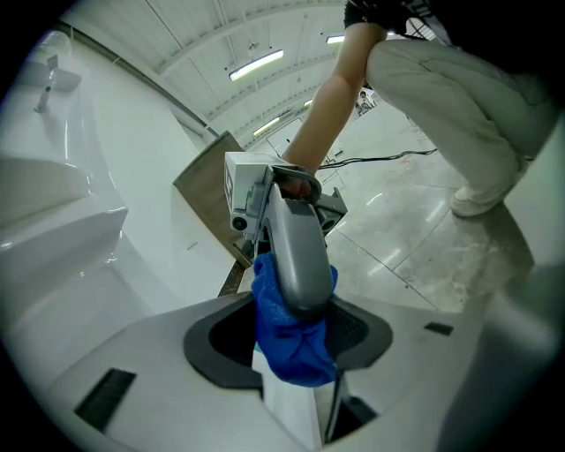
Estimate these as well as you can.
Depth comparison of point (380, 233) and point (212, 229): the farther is point (212, 229).
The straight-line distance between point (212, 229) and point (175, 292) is 0.468 m.
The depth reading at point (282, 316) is 0.064 m.
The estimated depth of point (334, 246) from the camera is 0.499 m.
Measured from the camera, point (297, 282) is 0.068 m away.
